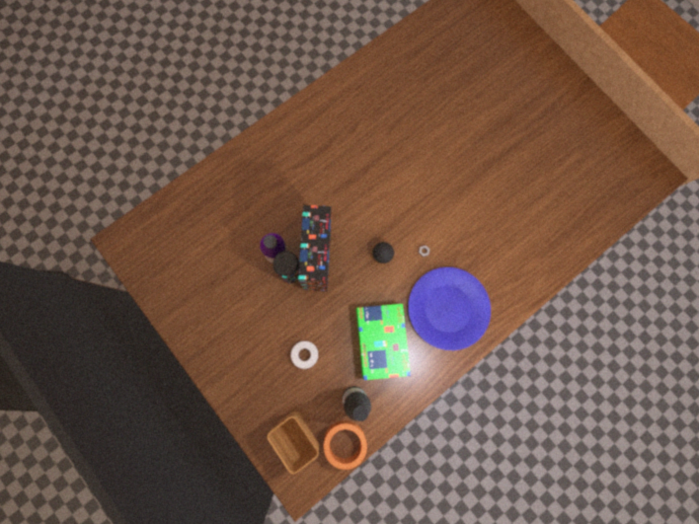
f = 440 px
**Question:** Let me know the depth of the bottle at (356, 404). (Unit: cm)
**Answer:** Approximately 91.0cm.

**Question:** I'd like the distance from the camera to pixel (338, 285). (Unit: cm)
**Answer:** About 115.2cm.

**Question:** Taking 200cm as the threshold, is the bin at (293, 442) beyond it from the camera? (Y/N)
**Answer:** N

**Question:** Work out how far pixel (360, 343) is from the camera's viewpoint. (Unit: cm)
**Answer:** 108.0cm.

